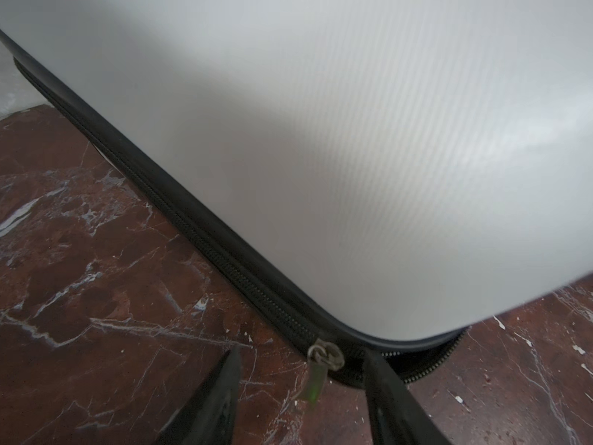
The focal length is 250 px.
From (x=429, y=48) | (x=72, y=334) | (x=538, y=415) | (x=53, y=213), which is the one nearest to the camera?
(x=429, y=48)

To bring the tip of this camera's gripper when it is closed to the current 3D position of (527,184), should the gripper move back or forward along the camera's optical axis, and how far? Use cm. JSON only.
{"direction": "back", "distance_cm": 4.8}

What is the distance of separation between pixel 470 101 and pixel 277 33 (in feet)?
0.14

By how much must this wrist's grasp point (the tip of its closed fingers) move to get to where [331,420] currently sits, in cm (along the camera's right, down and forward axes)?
(2.4, 8.5, 8.9)

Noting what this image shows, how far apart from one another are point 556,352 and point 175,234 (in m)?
0.36

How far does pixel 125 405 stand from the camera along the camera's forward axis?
0.19m

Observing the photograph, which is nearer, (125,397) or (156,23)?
(156,23)

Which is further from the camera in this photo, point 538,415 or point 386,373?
point 538,415

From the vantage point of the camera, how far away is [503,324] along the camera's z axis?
8.50 inches

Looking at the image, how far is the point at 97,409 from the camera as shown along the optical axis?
18.8 centimetres

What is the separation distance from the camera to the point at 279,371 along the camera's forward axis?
19.9 centimetres

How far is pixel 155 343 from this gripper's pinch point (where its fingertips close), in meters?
0.17

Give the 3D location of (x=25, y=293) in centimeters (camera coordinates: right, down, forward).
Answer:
(-24.3, 5.9, 23.0)

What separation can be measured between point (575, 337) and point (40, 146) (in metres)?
0.60

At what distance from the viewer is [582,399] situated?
0.19 metres

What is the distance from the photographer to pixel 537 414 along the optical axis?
18.5 cm

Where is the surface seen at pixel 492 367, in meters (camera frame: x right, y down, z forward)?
(0.160, 0.111, 0.200)

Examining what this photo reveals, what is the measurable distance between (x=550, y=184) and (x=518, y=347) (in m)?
0.24

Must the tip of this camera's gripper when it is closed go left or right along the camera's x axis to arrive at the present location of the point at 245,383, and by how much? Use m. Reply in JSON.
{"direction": "left", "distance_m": 0.040}

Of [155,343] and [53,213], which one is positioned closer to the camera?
[155,343]

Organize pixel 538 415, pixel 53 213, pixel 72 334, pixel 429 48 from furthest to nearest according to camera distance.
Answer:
pixel 53 213 → pixel 72 334 → pixel 538 415 → pixel 429 48

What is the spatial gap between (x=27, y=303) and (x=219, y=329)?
17.3 cm

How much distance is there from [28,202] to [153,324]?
20.6cm

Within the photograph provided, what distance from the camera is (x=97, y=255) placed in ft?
0.81

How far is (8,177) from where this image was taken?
29.4 centimetres

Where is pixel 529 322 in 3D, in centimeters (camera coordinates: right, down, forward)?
(20.8, 8.3, 21.7)

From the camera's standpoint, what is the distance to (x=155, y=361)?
0.20m
